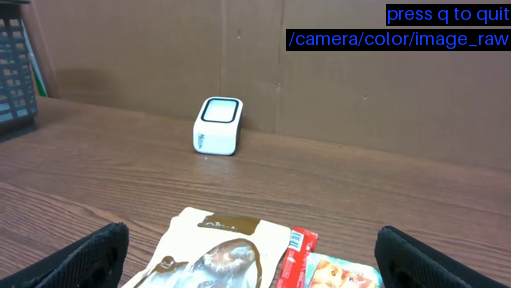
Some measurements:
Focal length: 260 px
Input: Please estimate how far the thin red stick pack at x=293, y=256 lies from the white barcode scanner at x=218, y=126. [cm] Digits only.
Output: 29.6
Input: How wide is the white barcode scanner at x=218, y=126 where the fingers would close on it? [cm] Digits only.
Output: 9.3
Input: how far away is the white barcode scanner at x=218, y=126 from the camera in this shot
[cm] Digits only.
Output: 51.7
